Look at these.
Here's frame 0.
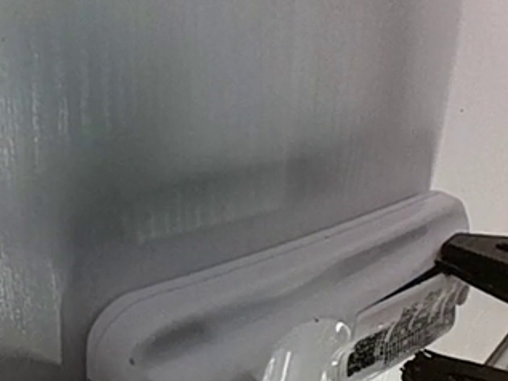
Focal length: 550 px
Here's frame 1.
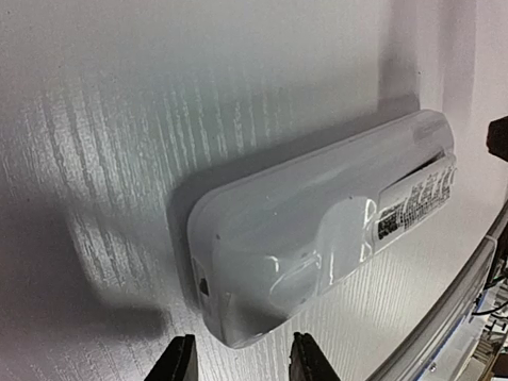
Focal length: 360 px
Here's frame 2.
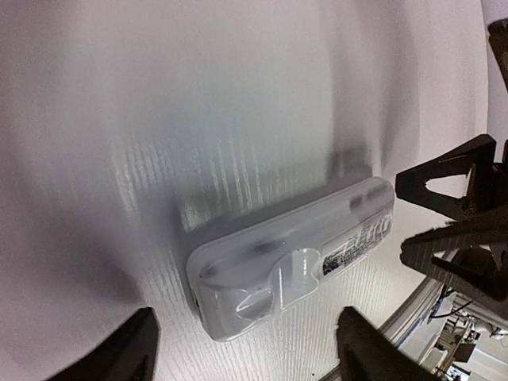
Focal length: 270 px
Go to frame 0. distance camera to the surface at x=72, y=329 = 9.0 centimetres
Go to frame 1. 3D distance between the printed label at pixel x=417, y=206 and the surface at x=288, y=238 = 6.5 centimetres
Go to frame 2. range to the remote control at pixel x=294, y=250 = 10.9 centimetres
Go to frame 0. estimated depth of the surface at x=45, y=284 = 8.3 centimetres
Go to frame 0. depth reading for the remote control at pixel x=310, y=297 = 10.6 centimetres
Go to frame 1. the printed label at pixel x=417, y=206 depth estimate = 12.6 centimetres
